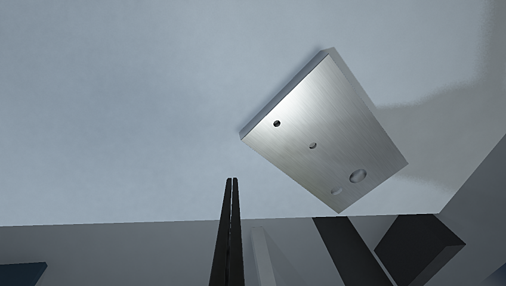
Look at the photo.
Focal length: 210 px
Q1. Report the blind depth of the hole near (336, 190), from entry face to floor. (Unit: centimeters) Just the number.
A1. 0.4

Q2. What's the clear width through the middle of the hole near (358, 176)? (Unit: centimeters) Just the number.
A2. 2.0

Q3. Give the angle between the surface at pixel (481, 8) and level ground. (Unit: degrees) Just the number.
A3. 0

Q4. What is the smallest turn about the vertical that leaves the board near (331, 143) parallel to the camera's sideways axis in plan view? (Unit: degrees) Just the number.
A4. 45

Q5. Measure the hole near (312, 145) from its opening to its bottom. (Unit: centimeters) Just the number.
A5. 0.3

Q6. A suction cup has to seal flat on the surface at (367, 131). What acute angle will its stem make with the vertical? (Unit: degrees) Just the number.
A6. 0

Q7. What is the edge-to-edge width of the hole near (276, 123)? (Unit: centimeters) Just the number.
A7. 0.6

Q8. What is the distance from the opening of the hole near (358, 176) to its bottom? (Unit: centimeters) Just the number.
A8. 1.2

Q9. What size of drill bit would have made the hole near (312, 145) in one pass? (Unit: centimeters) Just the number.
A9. 0.7

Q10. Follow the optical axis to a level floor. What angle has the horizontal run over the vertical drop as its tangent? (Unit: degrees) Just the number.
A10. 32

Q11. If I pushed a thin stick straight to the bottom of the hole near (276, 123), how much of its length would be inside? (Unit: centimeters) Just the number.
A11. 0.7

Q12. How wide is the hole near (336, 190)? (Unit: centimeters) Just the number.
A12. 1.4

